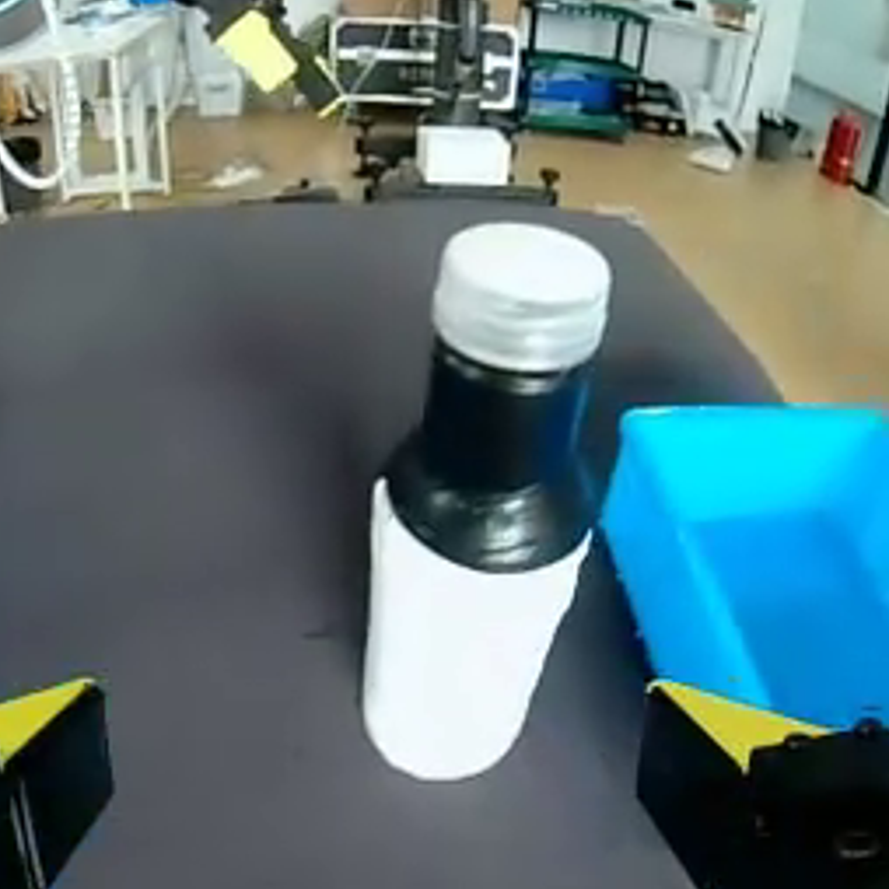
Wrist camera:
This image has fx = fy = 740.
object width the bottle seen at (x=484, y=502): 5.9 centimetres
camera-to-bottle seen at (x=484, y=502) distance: 18.6 centimetres
